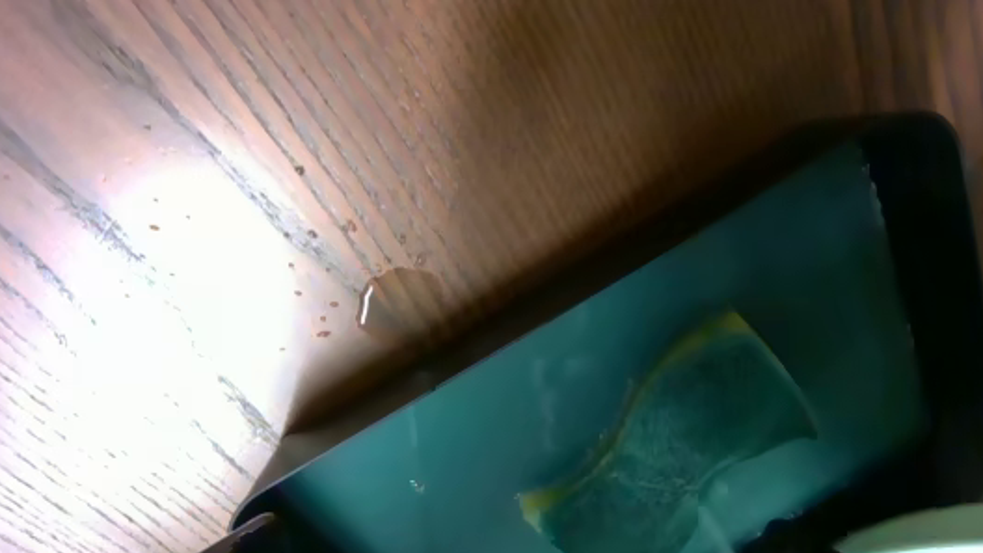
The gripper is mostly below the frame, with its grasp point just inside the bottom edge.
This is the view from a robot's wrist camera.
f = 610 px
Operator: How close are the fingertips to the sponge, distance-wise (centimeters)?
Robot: 15.1
